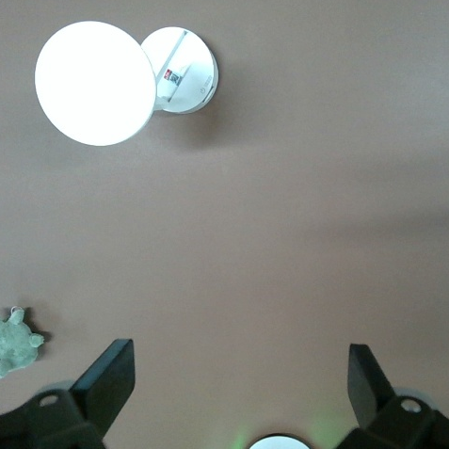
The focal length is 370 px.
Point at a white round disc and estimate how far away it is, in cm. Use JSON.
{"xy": [95, 77], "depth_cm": 34.9}
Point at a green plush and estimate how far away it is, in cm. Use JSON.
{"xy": [9, 345], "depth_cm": 64.0}
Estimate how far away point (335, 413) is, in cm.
69.3
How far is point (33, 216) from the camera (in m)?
0.626
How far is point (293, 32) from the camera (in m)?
0.543
